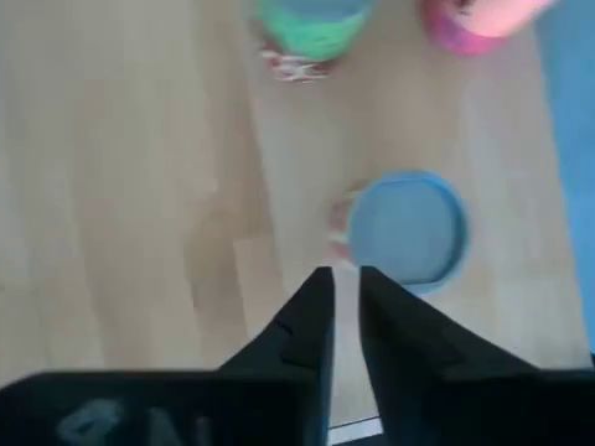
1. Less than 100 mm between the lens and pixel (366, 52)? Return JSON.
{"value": false}
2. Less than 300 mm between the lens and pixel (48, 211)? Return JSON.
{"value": false}
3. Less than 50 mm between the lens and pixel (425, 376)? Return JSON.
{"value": false}
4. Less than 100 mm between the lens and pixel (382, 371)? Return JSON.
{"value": true}
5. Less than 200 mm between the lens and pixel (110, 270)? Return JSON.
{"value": false}
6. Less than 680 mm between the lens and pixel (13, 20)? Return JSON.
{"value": true}
